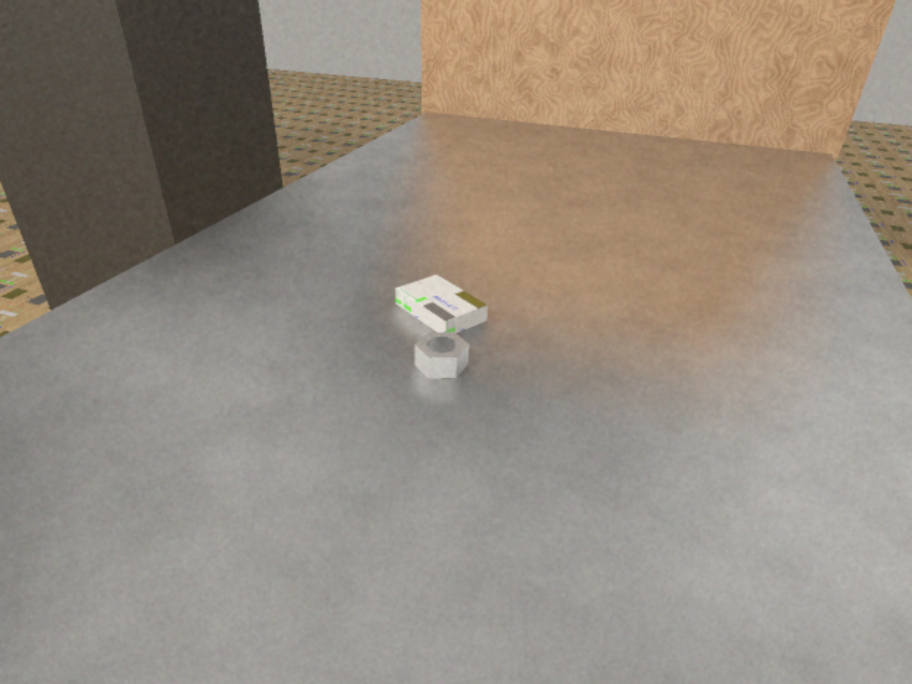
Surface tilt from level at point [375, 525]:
0 degrees
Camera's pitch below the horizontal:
33 degrees
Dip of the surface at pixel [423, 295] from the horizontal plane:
1 degree
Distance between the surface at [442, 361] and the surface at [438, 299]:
0.100 m
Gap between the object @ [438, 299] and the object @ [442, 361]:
0.022 m
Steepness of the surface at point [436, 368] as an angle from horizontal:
90 degrees
